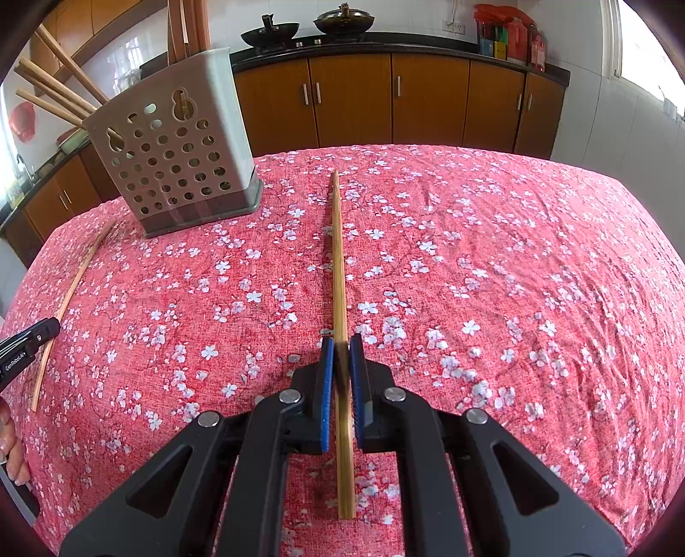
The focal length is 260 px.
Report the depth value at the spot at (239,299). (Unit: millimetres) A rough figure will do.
Close to 152 mm.
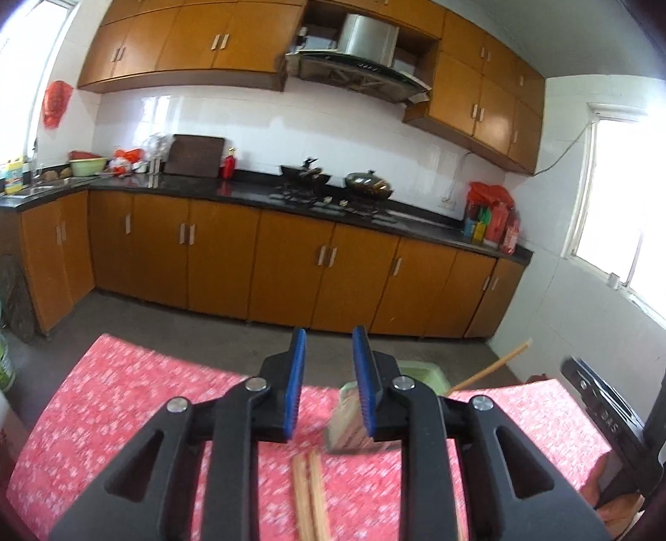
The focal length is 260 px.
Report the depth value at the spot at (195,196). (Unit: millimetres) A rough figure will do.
Close to 1127 mm.
